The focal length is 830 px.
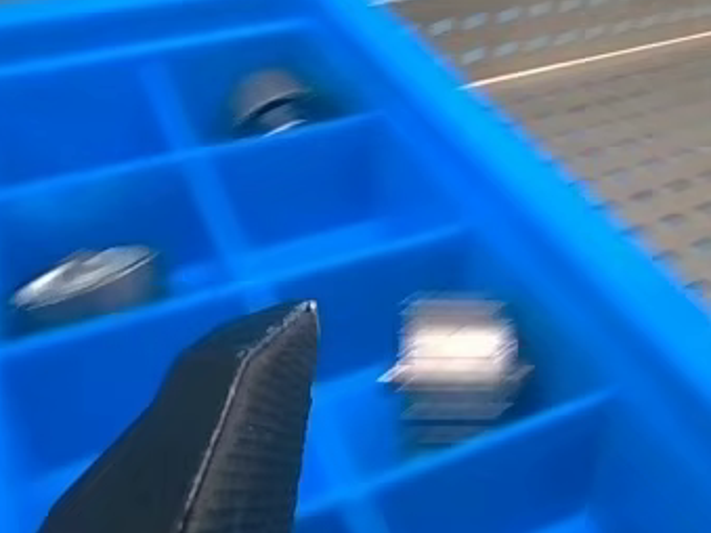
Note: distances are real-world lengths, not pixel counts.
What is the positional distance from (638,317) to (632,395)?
15 mm

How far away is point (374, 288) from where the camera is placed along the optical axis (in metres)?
0.186

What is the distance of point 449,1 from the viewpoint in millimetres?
309

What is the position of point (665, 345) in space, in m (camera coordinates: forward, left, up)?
(0.137, -0.054, -0.014)

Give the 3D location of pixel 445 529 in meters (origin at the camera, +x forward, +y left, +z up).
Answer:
(0.149, -0.017, -0.048)

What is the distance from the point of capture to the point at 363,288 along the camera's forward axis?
18.5 centimetres

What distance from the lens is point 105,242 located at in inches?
8.40

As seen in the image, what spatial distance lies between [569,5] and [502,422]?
22.1cm

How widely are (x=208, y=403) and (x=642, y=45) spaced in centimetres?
33.5

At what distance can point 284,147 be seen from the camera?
21.8 cm

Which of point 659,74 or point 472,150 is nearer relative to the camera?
point 472,150

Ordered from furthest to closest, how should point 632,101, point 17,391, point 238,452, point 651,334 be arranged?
point 632,101 > point 17,391 > point 651,334 > point 238,452

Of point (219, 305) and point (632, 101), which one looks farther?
point (632, 101)

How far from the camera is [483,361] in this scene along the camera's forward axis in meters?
0.164

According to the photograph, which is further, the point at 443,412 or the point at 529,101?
the point at 529,101

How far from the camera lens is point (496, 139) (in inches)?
7.46

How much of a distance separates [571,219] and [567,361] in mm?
29

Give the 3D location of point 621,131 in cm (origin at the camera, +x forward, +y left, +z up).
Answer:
(30.7, -10.3, 5.2)

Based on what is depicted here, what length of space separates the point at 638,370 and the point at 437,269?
0.194 feet

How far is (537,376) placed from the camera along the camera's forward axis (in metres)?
0.171

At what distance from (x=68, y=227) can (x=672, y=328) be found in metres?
0.145

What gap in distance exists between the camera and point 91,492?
2.66 inches

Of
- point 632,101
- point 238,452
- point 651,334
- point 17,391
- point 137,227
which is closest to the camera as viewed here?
point 238,452
